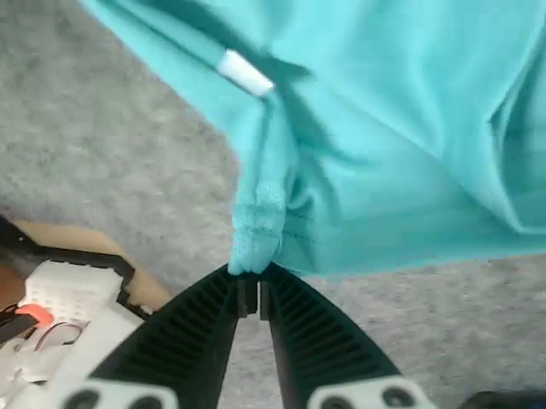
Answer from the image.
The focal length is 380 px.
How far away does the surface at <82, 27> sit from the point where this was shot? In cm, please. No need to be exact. 14
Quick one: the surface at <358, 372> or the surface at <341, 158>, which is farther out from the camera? surface at <341, 158>
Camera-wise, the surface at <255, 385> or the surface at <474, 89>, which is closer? surface at <474, 89>
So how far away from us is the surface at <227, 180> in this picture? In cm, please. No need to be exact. 17
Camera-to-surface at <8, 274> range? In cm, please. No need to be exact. 25
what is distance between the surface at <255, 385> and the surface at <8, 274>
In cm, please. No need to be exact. 18
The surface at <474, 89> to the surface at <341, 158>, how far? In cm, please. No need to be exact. 5
